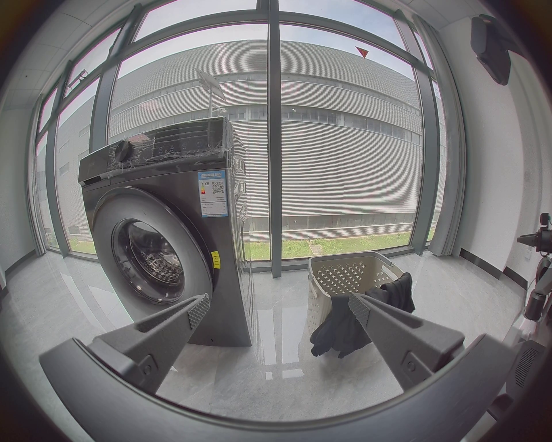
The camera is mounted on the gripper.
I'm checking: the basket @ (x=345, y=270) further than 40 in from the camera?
No
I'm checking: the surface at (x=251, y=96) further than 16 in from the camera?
Yes
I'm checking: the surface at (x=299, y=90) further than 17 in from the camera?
Yes
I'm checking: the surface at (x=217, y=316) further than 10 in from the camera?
Yes
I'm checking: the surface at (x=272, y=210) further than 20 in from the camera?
Yes
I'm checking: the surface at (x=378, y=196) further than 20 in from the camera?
Yes
